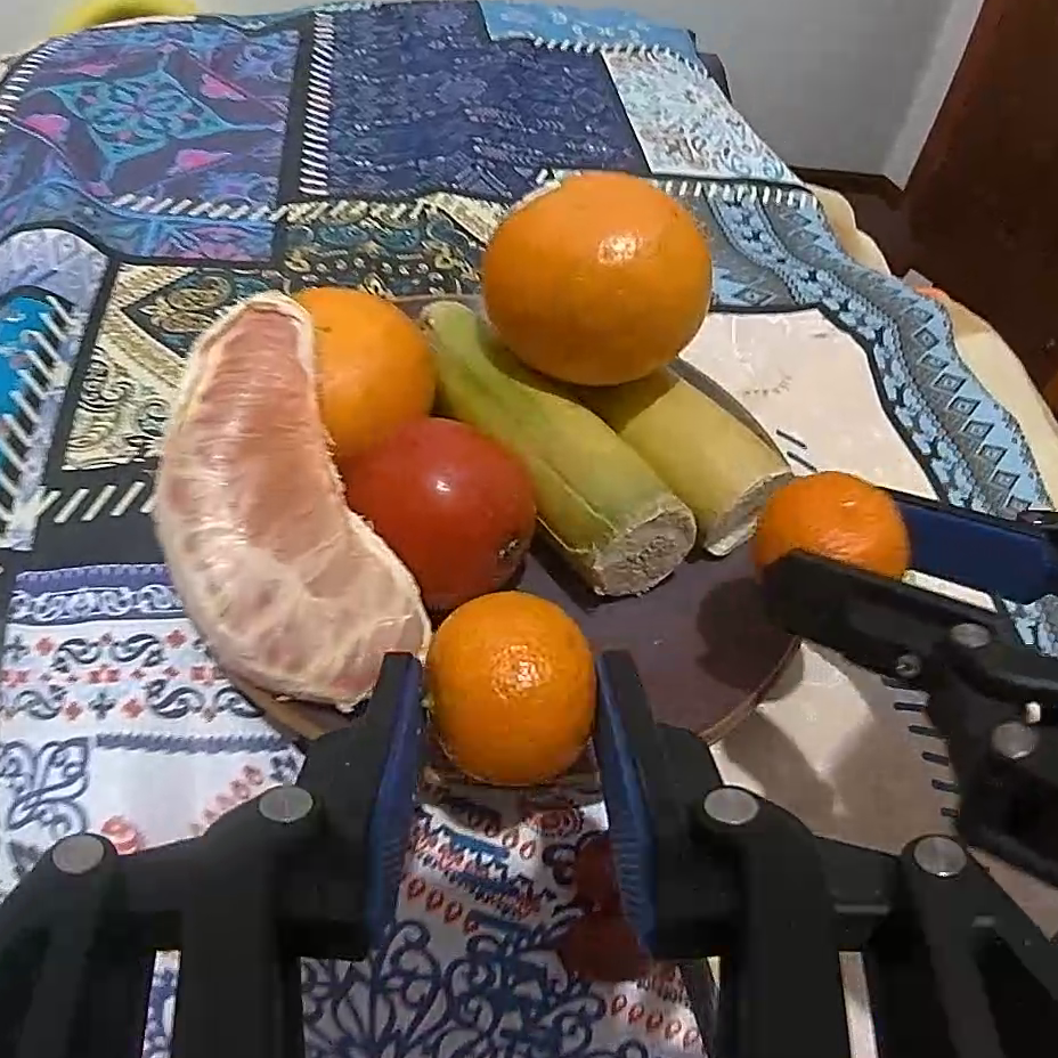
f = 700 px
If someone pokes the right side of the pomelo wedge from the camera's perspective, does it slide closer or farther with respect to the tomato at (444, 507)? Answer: farther
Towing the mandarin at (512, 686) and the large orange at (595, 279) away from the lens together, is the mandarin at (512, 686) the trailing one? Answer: yes
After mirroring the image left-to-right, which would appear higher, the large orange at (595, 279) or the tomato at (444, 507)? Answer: the large orange
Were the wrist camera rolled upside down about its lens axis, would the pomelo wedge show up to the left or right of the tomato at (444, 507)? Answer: right
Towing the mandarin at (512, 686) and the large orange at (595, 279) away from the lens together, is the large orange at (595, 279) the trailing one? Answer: no
